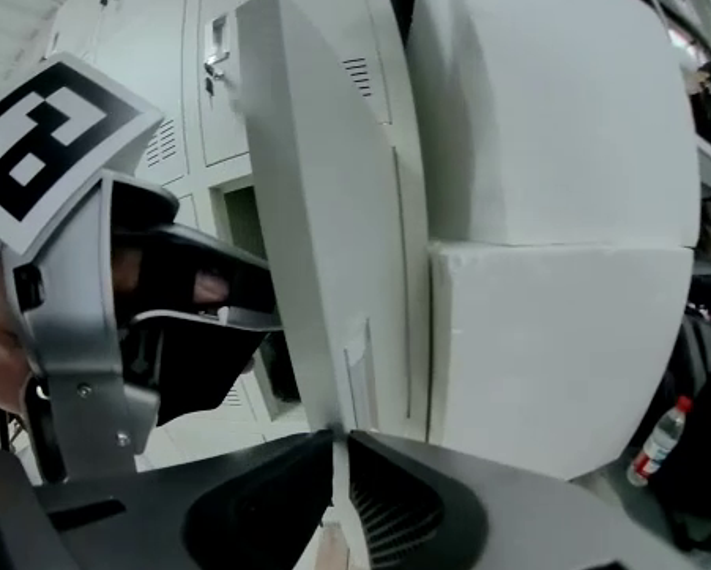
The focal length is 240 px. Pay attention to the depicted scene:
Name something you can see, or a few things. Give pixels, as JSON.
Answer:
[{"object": "white locker door", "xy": [322, 206]}, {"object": "water bottle", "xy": [659, 439]}]

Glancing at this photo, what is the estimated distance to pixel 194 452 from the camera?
450 mm

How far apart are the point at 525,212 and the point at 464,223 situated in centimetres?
8.5

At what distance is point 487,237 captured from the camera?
0.313 meters

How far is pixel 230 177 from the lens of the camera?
299mm

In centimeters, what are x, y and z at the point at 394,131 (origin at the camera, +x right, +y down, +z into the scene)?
(4.5, -17.4, 25.2)

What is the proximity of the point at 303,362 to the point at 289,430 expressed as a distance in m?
0.409

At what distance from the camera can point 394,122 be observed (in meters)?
0.253

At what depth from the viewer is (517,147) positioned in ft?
0.844

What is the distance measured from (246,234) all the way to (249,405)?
318 mm

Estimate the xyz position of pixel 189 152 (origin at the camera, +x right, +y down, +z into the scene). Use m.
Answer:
(-0.237, -0.203, 0.289)

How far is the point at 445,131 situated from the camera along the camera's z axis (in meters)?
0.298

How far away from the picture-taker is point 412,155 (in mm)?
258

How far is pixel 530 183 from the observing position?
268 millimetres

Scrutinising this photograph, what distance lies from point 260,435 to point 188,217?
16.98 inches
